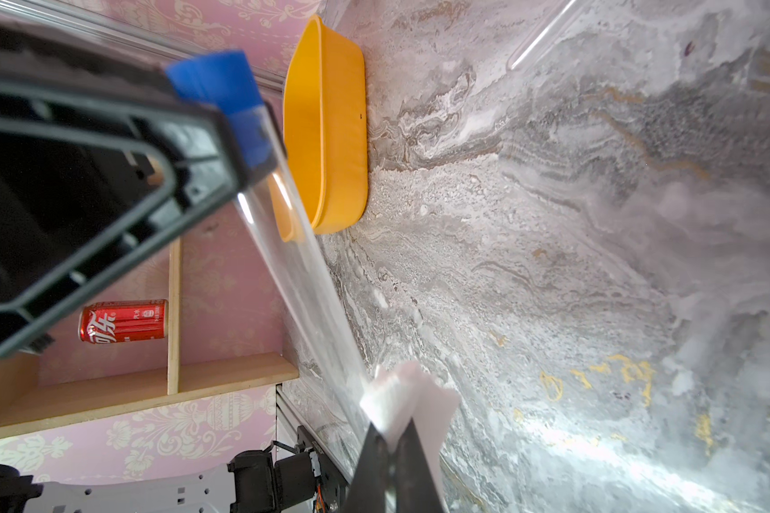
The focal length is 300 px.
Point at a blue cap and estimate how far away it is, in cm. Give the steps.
Position in the image: (213, 79)
Edges: (181, 96), (251, 73)
Apparent size = √((251 - 181)² + (96 - 73)²) = 74 px
Actual size ≈ 1.4 cm
Depth = focal length · actual size / apparent size = 300 · 1.4 / 74 = 5.7 cm
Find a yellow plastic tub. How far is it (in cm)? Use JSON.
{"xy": [325, 79], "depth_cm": 33.3}
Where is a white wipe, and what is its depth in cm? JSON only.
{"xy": [403, 395], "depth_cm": 8.2}
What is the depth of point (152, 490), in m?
0.338
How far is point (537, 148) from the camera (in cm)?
19.1
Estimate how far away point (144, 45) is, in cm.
63.5
